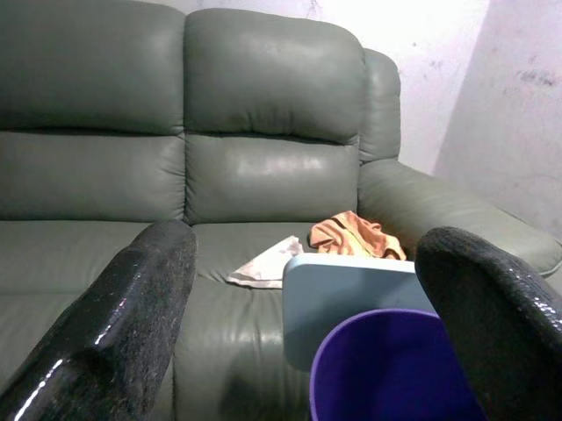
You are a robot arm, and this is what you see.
So how far is the orange cloth at (356, 235) from the crumpled paper scrap at (262, 263) in mm? Digits only. Answer: 264
What's the length of the vector from pixel (473, 288) to pixel (320, 174) in mm? Digits only. Answer: 977
Is the gap between the camera and the crumpled paper scrap at (262, 263) smaller than 450 mm? Return a boolean. Answer: false
What depth does the camera see pixel (473, 288) at in mm? Digits only. Answer: 77
How far away from the viewer does the orange cloth at (356, 235) sit in mm? Digits only. Answer: 925
